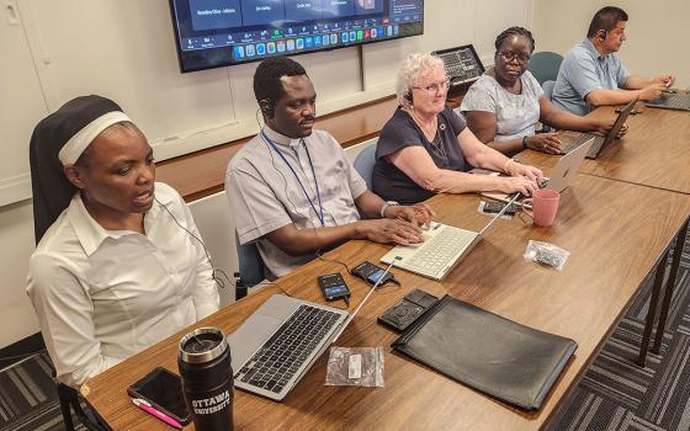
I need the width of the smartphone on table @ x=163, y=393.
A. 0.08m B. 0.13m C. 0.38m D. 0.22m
A
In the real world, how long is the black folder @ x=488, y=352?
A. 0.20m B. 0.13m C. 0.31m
C
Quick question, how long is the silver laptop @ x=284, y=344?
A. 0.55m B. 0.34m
B
